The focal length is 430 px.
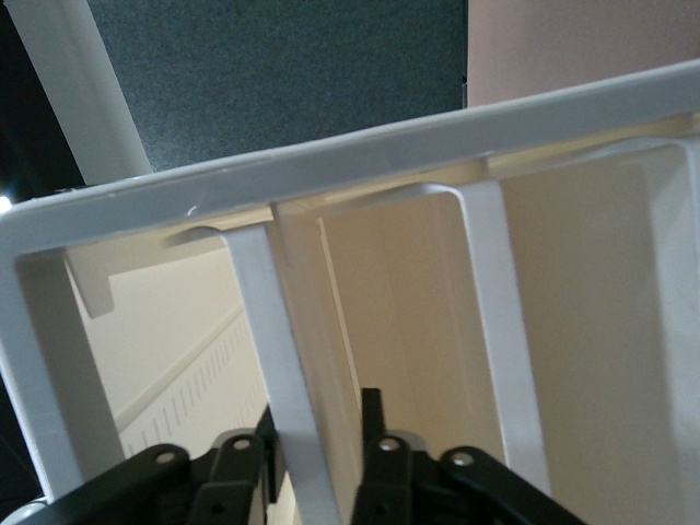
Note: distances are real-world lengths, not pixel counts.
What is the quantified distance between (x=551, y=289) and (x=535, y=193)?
1.75 inches

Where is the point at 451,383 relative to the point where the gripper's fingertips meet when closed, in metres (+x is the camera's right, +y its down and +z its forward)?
(0.067, 0.005, 0.080)

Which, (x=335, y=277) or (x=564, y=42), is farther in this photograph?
(x=564, y=42)

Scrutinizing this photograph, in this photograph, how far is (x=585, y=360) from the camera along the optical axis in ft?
0.607

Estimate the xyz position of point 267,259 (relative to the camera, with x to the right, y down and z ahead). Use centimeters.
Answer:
(-2.3, -0.2, 11.5)

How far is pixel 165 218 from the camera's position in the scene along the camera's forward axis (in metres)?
0.110

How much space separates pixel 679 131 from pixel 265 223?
0.120 metres

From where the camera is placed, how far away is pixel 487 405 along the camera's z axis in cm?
16.6

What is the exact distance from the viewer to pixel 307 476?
0.126m

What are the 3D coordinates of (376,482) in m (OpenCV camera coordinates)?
(0.005, 0.049, 0.096)

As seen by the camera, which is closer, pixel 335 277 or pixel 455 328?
pixel 455 328

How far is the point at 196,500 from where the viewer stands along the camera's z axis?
0.089m

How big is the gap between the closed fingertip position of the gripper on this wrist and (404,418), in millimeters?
140

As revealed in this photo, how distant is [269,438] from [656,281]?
0.144 m

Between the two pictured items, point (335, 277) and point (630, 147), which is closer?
point (630, 147)

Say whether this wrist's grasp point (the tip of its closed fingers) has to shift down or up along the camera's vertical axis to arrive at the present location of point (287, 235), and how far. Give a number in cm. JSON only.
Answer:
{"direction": "up", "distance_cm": 7.1}

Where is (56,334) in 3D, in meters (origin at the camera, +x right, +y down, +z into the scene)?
(-0.083, 0.019, 0.117)

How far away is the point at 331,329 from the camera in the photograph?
14.9cm

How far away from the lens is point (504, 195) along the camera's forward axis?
0.516 feet

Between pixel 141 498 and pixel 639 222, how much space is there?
17.5 centimetres

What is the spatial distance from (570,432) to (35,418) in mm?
206

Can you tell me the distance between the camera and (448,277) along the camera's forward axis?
0.160m

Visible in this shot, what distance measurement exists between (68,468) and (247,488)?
60 mm

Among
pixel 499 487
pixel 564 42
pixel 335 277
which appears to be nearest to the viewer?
pixel 499 487

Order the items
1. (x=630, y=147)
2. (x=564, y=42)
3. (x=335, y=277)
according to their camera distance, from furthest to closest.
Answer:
(x=564, y=42), (x=335, y=277), (x=630, y=147)

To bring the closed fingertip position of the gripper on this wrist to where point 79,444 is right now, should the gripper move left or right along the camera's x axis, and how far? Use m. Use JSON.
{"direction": "left", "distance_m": 0.066}

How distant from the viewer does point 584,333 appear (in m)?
0.182
